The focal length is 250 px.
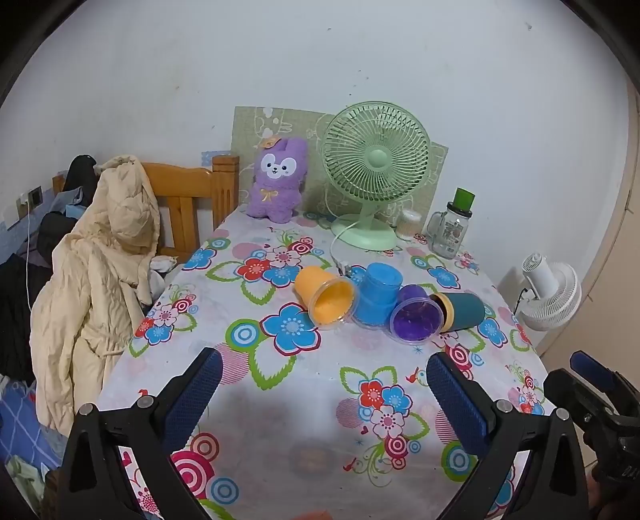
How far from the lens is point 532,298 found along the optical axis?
0.651 metres

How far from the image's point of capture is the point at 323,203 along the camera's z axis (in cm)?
68.4

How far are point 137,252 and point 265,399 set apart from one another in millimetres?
642

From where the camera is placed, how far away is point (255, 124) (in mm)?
550

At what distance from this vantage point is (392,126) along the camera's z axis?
0.378 meters

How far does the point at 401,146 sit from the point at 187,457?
0.557 meters

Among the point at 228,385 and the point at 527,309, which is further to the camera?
the point at 527,309

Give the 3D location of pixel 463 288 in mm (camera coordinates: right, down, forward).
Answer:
(322, 22, 496)

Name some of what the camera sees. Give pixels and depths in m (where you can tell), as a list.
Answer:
- orange cup [326, 296]
- blue cup [378, 294]: 0.328 m
- beige coat [100, 272]
- purple cup [416, 318]: 0.346 m
- green desk fan [374, 172]: 0.426 m
- purple plush toy [278, 180]: 0.552 m

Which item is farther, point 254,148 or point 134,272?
point 254,148

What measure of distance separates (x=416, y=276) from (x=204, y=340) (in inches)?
16.70

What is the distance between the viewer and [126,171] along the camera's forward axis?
49.3 centimetres

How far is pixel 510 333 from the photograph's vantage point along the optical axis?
15.49 inches

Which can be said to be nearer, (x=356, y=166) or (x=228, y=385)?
(x=228, y=385)

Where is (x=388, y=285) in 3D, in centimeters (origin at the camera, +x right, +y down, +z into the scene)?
(8.7, 0.8, 31.9)

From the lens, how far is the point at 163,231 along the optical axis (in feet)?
2.346

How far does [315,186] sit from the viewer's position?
65.7 centimetres

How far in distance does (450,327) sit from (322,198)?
493mm
